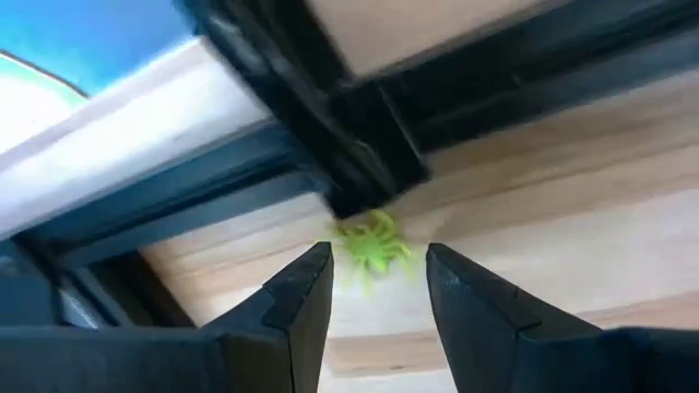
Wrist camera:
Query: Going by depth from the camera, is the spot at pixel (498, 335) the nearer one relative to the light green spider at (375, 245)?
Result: Yes
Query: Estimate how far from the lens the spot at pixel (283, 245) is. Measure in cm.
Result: 12.3cm
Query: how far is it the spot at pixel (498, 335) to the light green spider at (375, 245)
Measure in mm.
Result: 53mm
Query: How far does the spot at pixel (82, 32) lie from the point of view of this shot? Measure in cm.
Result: 9.9cm
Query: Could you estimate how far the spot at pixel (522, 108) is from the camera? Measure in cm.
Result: 7.0cm
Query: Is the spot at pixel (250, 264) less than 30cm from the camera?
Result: Yes
